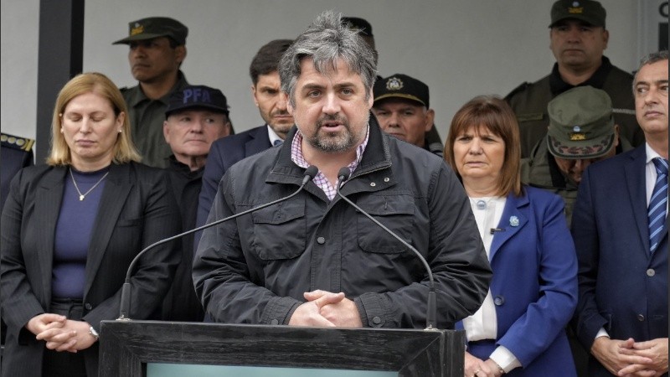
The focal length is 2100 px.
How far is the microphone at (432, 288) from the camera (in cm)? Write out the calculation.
Edge pixels: (340, 172), (436, 320)
Actual span across the view ≈ 38.1 cm
Span in pixels = sqrt((436 - 340)^2 + (320 - 172)^2) = 176 px
Distance from the camera = focal length * actual span / span in pixels = 2100 * 38.1 / 176 = 454.6 cm
